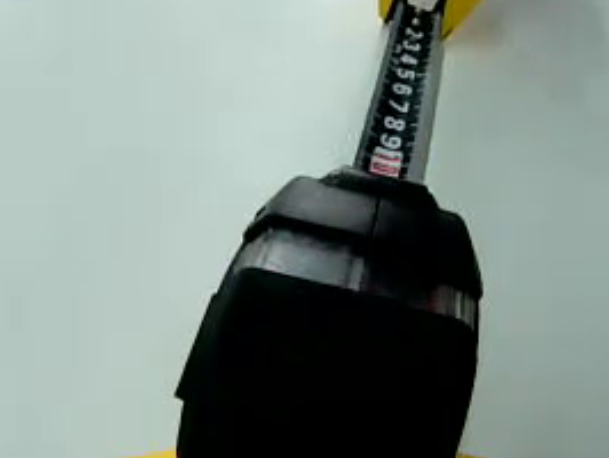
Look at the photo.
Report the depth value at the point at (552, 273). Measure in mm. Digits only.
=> 175
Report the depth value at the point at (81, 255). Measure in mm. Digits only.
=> 175
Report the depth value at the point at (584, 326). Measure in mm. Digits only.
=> 165
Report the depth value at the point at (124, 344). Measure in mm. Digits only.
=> 159
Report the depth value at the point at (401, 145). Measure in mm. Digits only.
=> 185
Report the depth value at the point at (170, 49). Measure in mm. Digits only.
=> 231
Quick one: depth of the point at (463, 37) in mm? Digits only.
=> 241
